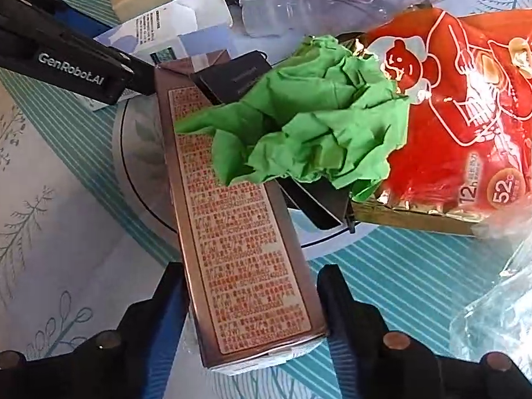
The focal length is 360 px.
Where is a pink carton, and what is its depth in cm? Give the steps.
Pixel: (238, 229)
Edge pixels: (176, 224), (283, 201)
Apparent span = √((283 − 176)² + (224 − 201)²) = 109 px
Physical span ≈ 3.6 cm
Depth = focal length × physical span / apparent span = 360 × 3.6 / 109 = 11.9 cm
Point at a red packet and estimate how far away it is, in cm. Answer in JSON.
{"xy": [479, 101], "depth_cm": 13.3}
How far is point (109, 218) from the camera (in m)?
0.197
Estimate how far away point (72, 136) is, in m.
0.233
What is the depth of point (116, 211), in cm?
19.8
